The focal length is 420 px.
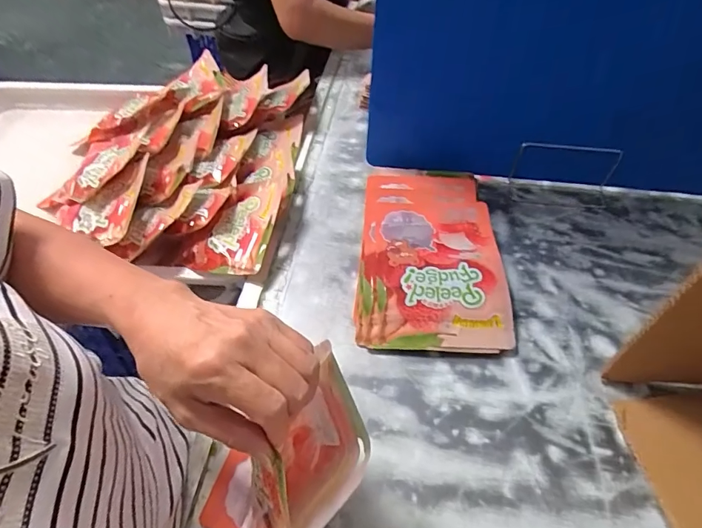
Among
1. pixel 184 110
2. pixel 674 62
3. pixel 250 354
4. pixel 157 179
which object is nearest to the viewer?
pixel 250 354

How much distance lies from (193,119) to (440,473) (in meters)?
0.71

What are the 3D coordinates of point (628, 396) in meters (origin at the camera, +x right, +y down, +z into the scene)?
(0.297, 0.141, 0.453)

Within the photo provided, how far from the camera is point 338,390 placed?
0.925ft

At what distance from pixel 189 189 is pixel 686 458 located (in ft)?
2.23

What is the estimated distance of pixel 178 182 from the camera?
66.6cm

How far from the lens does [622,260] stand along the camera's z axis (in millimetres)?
586

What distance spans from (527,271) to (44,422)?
53.0cm

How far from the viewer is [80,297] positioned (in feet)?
0.97

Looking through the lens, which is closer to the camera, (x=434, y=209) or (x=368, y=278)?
(x=368, y=278)

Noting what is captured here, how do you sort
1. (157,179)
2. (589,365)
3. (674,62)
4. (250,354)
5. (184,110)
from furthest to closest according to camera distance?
1. (184,110)
2. (157,179)
3. (589,365)
4. (674,62)
5. (250,354)

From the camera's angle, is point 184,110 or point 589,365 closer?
point 589,365

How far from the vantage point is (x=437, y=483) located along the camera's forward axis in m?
0.40

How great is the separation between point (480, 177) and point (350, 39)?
0.43m

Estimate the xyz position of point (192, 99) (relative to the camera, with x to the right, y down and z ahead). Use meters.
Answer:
(-0.296, -0.309, 0.794)

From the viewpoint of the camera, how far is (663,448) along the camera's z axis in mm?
423

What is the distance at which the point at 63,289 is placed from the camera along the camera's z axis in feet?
1.00

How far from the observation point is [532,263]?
57.5cm

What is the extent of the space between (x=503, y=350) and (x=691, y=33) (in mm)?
326

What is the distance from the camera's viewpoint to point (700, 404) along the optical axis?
1.481 ft

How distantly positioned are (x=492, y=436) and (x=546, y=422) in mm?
59

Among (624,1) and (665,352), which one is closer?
(624,1)

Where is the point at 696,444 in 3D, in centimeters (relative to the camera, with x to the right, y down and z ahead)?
(34.7, 18.1, 42.6)
